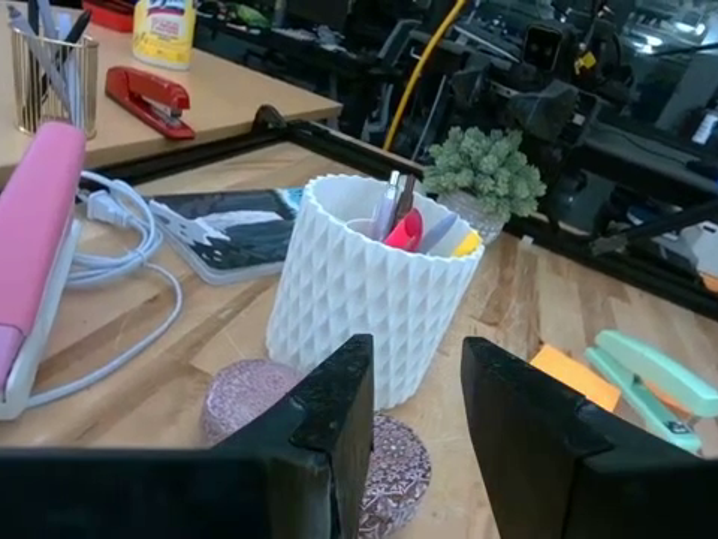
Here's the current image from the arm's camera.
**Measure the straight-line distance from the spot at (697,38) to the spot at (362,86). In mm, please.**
Estimated: 2246 mm.

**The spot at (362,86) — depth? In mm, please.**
The depth is 2120 mm.

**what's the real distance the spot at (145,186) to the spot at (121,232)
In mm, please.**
Close to 107 mm.

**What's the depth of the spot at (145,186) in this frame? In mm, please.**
I'd estimate 512 mm.

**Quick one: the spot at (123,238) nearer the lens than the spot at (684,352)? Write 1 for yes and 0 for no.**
1

